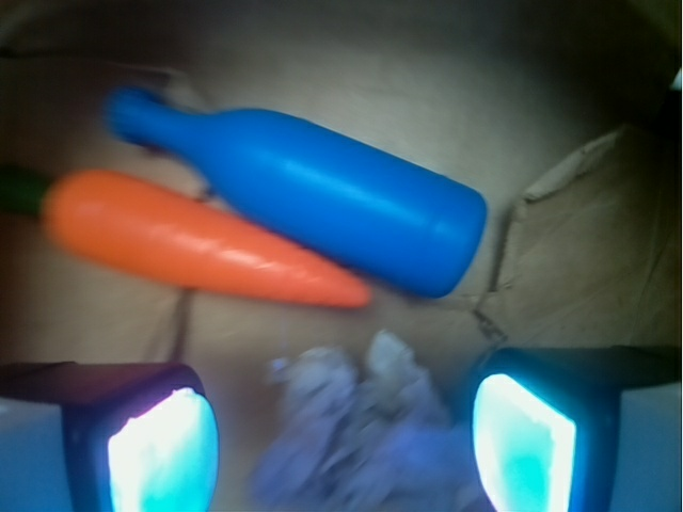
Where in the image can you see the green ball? I don't see a green ball.
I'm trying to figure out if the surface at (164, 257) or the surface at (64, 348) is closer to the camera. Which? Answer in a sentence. Between the surface at (64, 348) and the surface at (164, 257), the nearer to the camera turns out to be the surface at (164, 257).
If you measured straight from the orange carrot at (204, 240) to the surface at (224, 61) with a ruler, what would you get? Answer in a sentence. The estimated distance from the surface at (224, 61) to the orange carrot at (204, 240) is 6.4 cm.
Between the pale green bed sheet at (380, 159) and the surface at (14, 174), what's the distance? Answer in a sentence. The camera can't see the pale green bed sheet from here.
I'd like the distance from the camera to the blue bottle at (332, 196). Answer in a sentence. The distance from the camera to the blue bottle at (332, 196) comes out to 9.1 cm.
